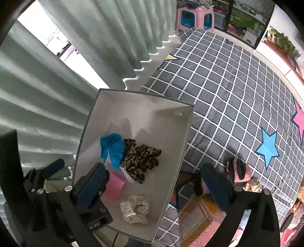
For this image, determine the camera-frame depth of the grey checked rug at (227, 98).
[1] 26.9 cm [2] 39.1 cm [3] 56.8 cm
1
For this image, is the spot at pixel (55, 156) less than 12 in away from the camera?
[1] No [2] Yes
1
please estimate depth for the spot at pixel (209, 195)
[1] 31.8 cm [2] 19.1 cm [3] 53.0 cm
2
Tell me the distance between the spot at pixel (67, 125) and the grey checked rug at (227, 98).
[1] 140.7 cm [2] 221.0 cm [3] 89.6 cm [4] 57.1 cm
3
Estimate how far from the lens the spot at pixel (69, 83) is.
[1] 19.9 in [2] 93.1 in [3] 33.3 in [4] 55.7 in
1
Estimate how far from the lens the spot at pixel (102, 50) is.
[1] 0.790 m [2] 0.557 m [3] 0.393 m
2
